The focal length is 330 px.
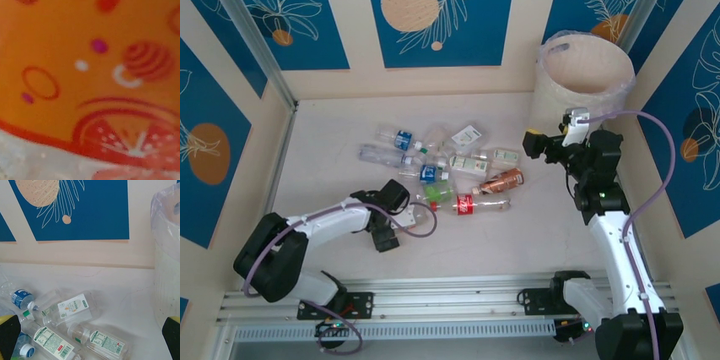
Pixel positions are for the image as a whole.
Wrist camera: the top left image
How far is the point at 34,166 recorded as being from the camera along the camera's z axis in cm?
7.3

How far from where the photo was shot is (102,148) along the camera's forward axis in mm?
65

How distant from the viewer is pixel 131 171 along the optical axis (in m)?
0.07

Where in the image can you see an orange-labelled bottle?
[126,23]

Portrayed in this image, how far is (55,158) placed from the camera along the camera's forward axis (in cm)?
7.0

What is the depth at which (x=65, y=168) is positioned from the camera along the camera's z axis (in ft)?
0.23

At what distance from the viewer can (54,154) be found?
7.0 cm

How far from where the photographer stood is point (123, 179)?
0.224 ft
